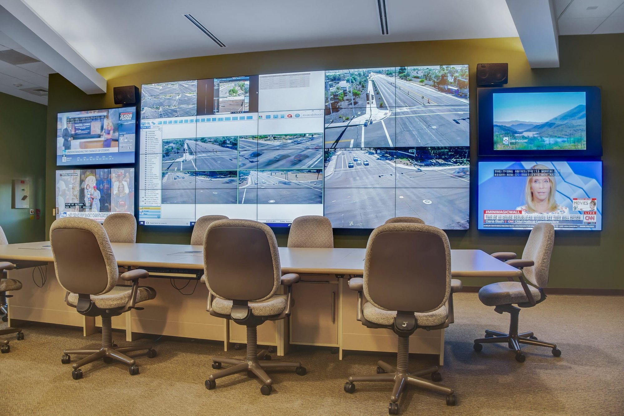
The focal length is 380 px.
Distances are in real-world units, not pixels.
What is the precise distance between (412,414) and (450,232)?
3.44 m

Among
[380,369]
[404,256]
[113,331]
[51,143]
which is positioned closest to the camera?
[404,256]

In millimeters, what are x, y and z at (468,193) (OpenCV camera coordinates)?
(2061, -193, 5031)

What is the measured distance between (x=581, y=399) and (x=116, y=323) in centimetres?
351

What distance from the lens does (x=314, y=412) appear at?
6.81ft

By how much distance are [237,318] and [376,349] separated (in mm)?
1155

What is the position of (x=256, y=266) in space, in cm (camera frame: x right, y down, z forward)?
(-32, 33, 221)

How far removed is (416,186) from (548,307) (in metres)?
2.08

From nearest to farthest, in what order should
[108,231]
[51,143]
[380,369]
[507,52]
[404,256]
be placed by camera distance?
[404,256] → [380,369] → [108,231] → [507,52] → [51,143]

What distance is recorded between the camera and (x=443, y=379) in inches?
98.0

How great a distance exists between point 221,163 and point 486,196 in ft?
12.1

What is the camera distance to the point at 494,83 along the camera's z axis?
5.07 metres

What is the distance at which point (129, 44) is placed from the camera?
5.52 metres

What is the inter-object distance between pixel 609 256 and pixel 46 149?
880cm

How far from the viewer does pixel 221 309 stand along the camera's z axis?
2.32 meters

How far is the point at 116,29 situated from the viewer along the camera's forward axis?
5176 millimetres

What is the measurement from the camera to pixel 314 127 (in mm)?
5355

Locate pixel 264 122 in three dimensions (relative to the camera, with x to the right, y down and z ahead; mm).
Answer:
(-688, -1233, 5500)

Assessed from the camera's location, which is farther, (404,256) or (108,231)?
(108,231)

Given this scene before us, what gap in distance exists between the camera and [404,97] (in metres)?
5.16

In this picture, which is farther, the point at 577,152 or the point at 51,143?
the point at 51,143

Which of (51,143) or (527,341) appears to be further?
(51,143)

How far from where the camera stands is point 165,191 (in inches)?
229
